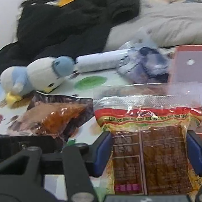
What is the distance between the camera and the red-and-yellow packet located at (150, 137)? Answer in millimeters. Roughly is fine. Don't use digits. One hundred thirty-three millimetres
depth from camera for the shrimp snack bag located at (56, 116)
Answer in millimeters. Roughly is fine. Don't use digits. Two hundred nine millimetres
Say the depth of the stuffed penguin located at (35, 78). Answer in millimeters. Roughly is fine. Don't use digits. Six hundred fifty-seven millimetres
